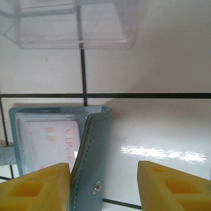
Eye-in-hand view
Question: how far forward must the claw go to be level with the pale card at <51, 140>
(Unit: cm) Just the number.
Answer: 5.6

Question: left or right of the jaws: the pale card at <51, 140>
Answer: left

